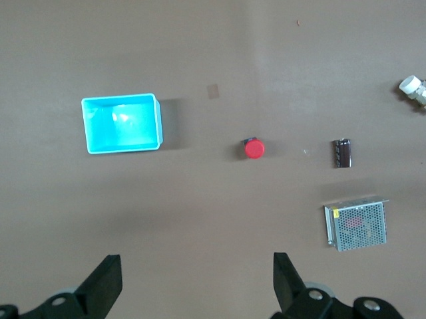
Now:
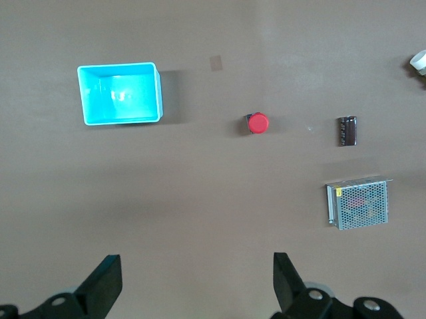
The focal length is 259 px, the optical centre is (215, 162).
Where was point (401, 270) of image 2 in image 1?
[403, 290]
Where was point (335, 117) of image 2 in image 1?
[330, 140]
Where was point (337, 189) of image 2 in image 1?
[334, 210]
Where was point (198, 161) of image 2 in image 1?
[198, 185]
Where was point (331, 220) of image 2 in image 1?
[330, 241]
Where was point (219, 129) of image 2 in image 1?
[217, 154]
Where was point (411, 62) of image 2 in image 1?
[400, 87]
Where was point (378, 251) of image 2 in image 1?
[379, 271]
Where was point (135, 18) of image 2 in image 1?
[136, 52]
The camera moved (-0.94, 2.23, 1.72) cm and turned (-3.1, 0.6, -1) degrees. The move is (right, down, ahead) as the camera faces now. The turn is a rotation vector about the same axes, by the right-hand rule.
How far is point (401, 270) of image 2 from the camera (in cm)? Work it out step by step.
In image 1: (403, 290)
Lens distortion: small
With the camera's turn undone = (403, 290) rotated by (3.1, -0.6, 1) degrees = (392, 275)
Disparity in x = 392 - 401 = -9 px, too small to triangulate
Estimated depth ≈ 63.0 cm
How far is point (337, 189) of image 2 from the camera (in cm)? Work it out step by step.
In image 1: (334, 210)
Lens distortion: small
With the camera's turn undone = (334, 210) rotated by (3.1, -0.6, 1) degrees = (329, 197)
Disparity in x = 329 - 337 = -8 px, too small to triangulate
Estimated depth ≈ 55.4 cm
